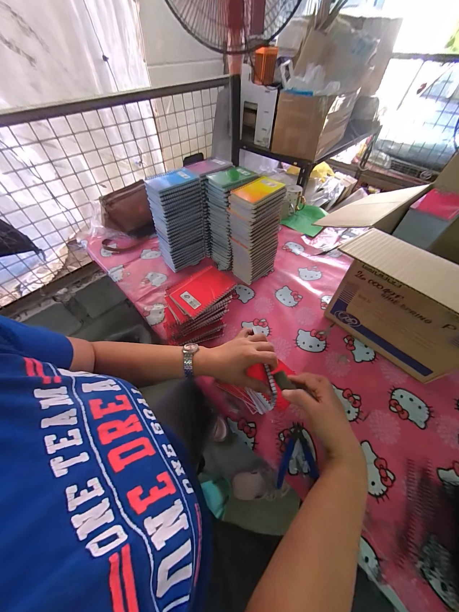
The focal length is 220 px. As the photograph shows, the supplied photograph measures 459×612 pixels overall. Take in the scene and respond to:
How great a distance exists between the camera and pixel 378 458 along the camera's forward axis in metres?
0.439

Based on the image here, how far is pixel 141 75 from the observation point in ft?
5.244

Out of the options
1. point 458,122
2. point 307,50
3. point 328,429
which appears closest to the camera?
point 328,429

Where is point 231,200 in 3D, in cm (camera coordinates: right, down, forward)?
(0.5, -27.9, 57.1)

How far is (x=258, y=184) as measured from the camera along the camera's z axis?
0.578 meters

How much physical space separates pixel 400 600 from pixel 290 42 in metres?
1.874

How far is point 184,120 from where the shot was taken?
99.5 centimetres

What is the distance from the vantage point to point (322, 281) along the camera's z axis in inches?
29.36

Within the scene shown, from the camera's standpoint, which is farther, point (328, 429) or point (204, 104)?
point (204, 104)

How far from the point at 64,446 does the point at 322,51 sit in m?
1.413

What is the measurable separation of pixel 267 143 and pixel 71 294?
3.915 ft

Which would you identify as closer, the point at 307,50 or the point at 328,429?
the point at 328,429

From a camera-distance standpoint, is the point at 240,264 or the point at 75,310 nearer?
the point at 240,264

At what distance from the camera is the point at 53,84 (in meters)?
1.226

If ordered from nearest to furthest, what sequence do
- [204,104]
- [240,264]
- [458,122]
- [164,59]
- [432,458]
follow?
[432,458] → [240,264] → [204,104] → [458,122] → [164,59]

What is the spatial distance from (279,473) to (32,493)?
0.412 metres

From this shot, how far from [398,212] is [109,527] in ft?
2.235

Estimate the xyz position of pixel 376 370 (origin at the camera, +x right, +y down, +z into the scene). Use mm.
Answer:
(374, 163, 552)

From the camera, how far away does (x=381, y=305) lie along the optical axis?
494 millimetres

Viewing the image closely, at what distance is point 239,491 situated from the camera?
0.938 meters

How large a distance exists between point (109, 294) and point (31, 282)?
0.289m

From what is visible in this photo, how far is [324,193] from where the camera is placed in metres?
1.237

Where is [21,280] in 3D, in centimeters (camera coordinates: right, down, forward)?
(-84.2, -10.2, 87.9)
